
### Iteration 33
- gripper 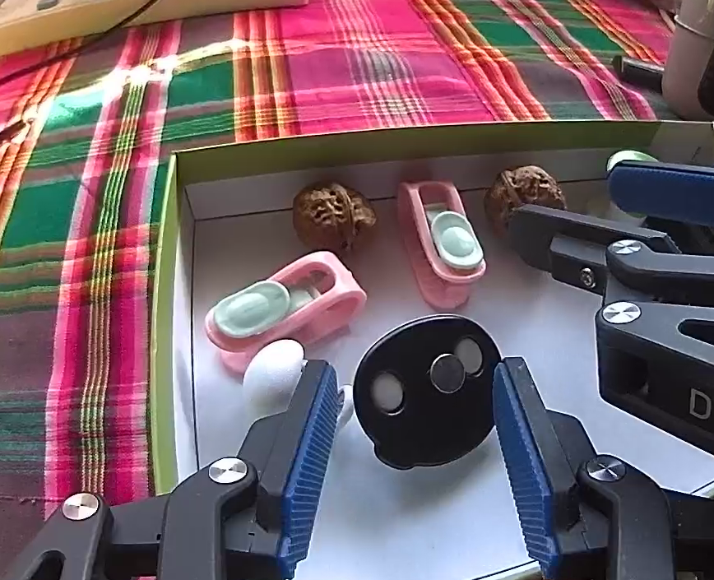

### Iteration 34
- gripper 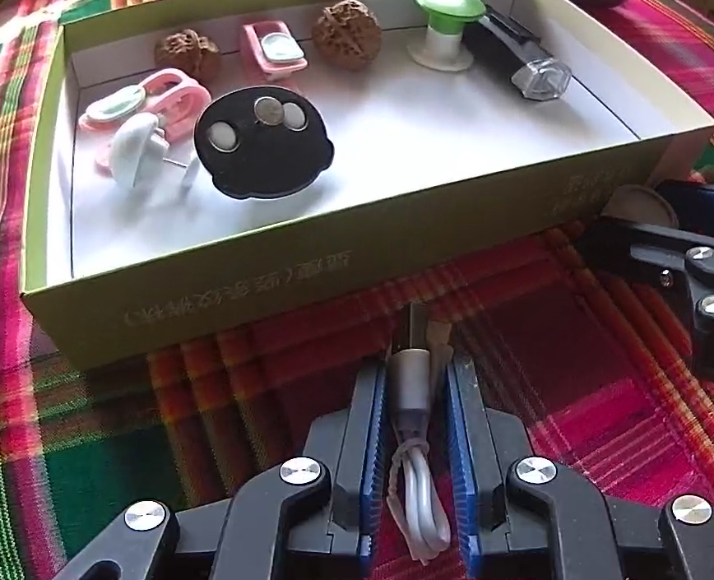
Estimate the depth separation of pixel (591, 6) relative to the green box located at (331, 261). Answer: 162 mm behind.
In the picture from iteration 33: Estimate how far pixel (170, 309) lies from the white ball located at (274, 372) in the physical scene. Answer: About 37 mm apart.
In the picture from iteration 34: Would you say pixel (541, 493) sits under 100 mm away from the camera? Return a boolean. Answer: true
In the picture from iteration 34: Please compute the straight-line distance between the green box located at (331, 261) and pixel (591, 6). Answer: Roughly 303 mm.
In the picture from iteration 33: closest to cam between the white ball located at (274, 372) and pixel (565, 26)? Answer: The white ball located at (274, 372), it seems.
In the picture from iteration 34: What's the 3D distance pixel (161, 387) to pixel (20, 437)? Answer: Roughly 46 mm in a straight line.
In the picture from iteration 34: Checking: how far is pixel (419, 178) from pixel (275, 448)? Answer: ~104 mm
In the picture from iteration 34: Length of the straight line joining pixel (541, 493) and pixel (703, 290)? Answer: The distance is about 71 mm.
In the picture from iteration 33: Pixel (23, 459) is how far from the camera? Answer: Close to 135 mm.
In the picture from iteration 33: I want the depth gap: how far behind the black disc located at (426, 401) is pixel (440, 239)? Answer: By about 27 mm.
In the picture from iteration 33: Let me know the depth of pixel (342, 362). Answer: About 159 mm.
